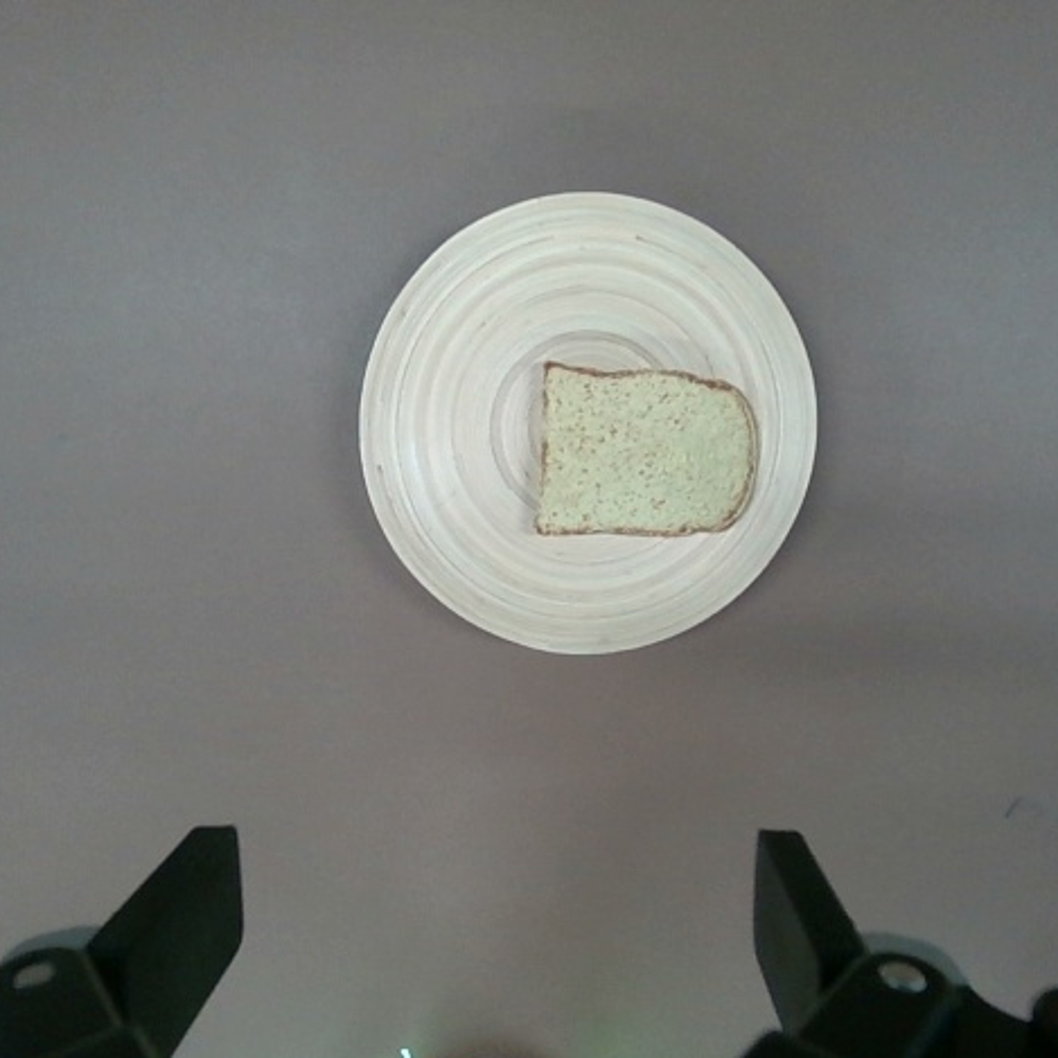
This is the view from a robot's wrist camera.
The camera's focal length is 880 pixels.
> I'm about to grab the bread at pixel column 648, row 452. How wide is it?
Options: 23.6 centimeters | 39.0 centimeters | 14.2 centimeters
14.2 centimeters
> Check whether the width of the plate at pixel column 598, row 280 is under 14 centimeters.
Options: Yes | No
No
